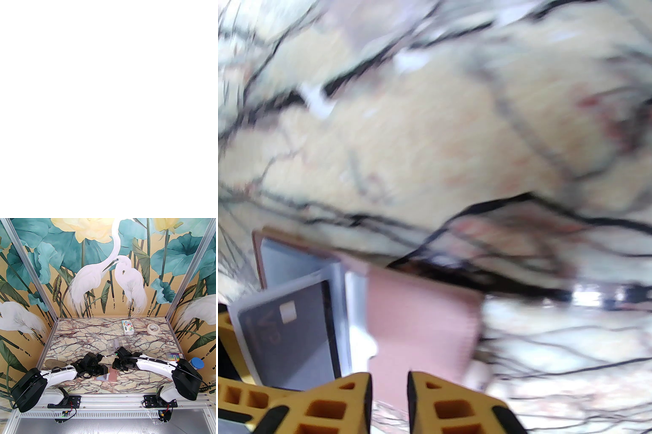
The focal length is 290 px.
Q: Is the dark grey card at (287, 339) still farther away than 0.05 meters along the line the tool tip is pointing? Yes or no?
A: No.
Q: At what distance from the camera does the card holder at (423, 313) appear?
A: 0.128 meters.
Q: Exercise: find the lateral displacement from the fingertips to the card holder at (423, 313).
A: Right by 0.012 meters.
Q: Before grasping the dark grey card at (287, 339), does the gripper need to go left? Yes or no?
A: Yes.
